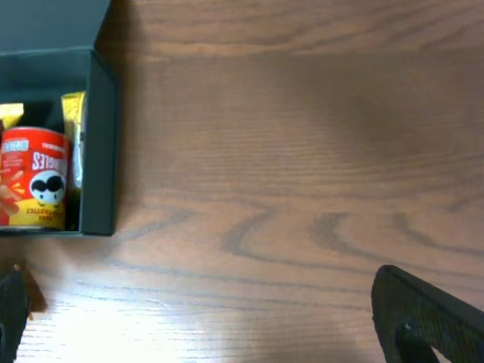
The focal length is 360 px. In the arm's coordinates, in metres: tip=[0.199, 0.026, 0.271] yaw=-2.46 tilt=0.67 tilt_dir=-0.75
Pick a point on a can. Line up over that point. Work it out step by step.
Can: pixel (34, 155)
Where the gripper would land: (226, 261)
Offset right in the image ≈ -0.184 m
Offset up in the image ≈ 0.100 m
Image right, in the arm's axes = (cos(yaw), sin(yaw)) = (cos(-2.46), sin(-2.46)) = (-0.777, -0.630)
Image up, in the arm's axes = (-sin(yaw), cos(yaw)) = (0.630, -0.777)
Move = offset right * image right + offset up * image up = -0.184 * (-0.777, -0.630) + 0.100 * (0.630, -0.777) = (0.206, 0.038) m
New position = tip + move = (0.199, 0.026) + (0.206, 0.038) = (0.405, 0.064) m
Length of the move = sqrt(0.206^2 + 0.038^2) = 0.209 m
Lined up before the move (within 0.02 m)? 0.209 >= 0.02, so no
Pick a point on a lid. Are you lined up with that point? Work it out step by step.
Lid: pixel (32, 10)
Where the gripper would land: (226, 261)
Offset right in the image ≈ -0.202 m
Offset up in the image ≈ 0.262 m
Image right, in the arm's axes = (cos(yaw), sin(yaw)) = (cos(-2.46), sin(-2.46)) = (-0.777, -0.630)
Image up, in the arm's axes = (-sin(yaw), cos(yaw)) = (0.630, -0.777)
Move = offset right * image right + offset up * image up = -0.202 * (-0.777, -0.630) + 0.262 * (0.630, -0.777) = (0.322, -0.076) m
New position = tip + move = (0.199, 0.026) + (0.322, -0.076) = (0.521, -0.050) m
Length of the move = sqrt(0.322^2 + (-0.076)^2) = 0.331 m
Lined up (within 0.02 m)? 0.331 >= 0.02, so no
